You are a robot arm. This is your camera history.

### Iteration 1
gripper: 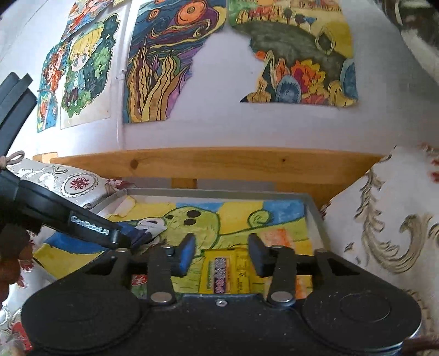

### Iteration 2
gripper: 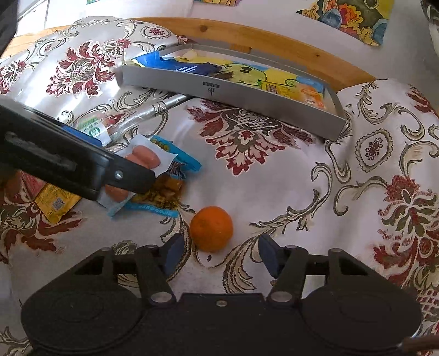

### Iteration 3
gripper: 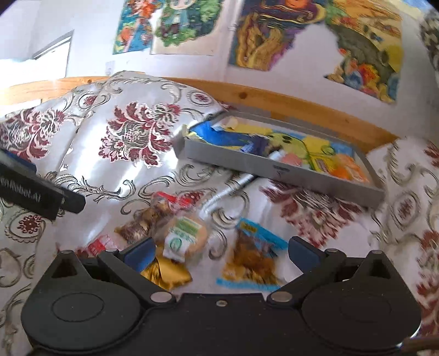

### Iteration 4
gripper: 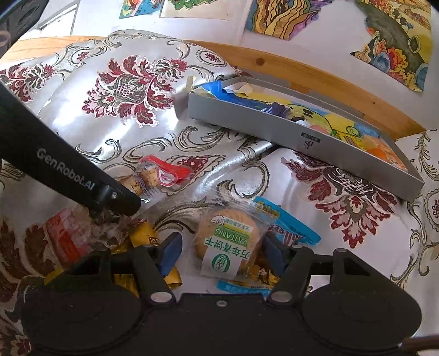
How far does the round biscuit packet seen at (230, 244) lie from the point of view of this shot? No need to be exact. It's 14 cm away.
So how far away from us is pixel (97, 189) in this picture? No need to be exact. It's 8 cm away.
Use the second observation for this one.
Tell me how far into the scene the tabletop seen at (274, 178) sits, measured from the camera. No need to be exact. Close to 20 cm.
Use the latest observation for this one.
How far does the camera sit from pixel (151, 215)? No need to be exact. About 17 cm.
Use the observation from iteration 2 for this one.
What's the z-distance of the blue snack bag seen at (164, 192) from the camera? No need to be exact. About 20 cm from the camera.
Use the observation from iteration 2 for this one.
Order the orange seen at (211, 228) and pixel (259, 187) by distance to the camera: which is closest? The orange seen at (211, 228) is closer to the camera.
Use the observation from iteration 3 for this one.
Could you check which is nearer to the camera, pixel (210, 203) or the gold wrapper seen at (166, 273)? the gold wrapper seen at (166, 273)
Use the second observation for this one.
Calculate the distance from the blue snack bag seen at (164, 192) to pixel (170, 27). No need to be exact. Best guess: 48 cm.
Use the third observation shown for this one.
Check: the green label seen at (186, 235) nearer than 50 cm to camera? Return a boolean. True
